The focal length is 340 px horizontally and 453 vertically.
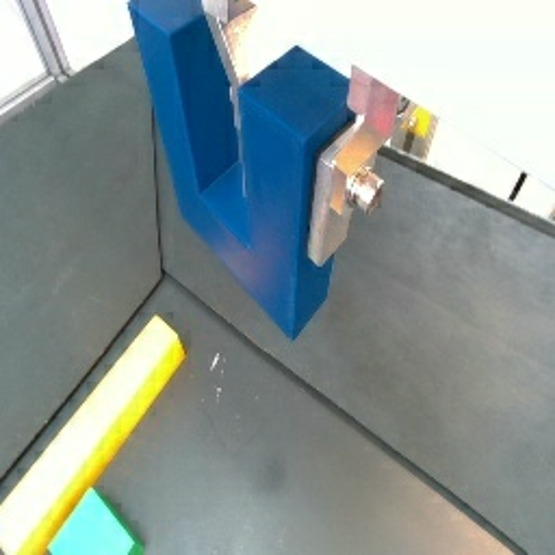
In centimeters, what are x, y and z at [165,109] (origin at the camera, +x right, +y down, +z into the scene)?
(-5.3, -6.4, 17.0)

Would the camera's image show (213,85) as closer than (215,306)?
Yes

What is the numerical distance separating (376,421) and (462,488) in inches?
3.47

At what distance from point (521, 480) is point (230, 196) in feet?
1.038

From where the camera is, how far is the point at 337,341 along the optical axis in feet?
1.189

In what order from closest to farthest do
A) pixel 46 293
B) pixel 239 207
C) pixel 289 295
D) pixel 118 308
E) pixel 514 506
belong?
pixel 289 295 → pixel 239 207 → pixel 514 506 → pixel 46 293 → pixel 118 308

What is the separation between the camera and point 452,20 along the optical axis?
6.1 cm

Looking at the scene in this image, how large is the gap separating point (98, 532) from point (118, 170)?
0.301 metres

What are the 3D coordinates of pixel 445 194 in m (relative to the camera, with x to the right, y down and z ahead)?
(0.161, -0.060, 0.311)

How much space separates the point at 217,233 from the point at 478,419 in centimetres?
27.7

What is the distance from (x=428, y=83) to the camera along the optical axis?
0.070 metres

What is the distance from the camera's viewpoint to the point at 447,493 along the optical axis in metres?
0.330

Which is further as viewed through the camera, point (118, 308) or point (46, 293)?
point (118, 308)

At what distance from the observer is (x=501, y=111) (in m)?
0.063

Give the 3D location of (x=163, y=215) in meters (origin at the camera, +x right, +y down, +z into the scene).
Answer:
(-0.143, -0.064, 0.453)

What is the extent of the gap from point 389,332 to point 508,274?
110 mm

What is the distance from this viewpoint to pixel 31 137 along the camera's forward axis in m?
0.363

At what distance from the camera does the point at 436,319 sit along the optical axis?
0.323 m

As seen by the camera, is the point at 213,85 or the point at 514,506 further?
the point at 514,506

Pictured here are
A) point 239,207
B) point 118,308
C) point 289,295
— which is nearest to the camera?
point 289,295

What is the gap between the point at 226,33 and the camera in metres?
0.118

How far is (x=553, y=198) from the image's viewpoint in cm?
52.2

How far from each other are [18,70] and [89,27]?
162 mm
